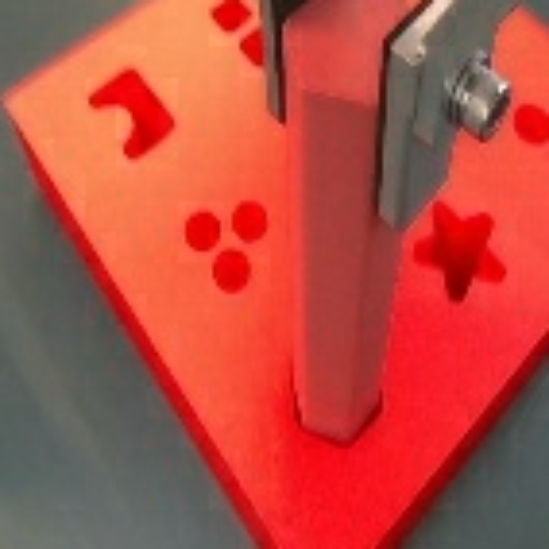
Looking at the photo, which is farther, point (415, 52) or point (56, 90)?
point (56, 90)

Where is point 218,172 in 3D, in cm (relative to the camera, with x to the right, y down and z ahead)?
(-2.4, -3.3, 26.4)

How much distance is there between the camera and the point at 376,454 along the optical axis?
0.679 ft

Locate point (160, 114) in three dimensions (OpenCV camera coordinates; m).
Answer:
(-0.053, -0.057, 0.287)

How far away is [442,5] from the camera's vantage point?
109 mm

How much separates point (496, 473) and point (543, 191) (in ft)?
0.31

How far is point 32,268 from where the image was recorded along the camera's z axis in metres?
0.31

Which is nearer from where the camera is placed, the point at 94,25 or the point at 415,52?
the point at 415,52

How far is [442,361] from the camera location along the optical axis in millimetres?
221

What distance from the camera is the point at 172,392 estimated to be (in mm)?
247

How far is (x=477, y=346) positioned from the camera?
0.22 metres

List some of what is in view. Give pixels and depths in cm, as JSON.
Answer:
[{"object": "block", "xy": [125, 195], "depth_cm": 26.0}, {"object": "rod", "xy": [334, 253], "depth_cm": 14.8}]

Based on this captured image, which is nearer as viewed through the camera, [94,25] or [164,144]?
[164,144]

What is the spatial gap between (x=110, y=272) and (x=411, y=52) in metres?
0.17

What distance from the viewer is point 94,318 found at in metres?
0.29

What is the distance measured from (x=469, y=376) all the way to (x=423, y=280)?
3.5 cm

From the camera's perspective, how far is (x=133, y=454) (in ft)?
0.86

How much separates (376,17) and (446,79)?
0.03 meters
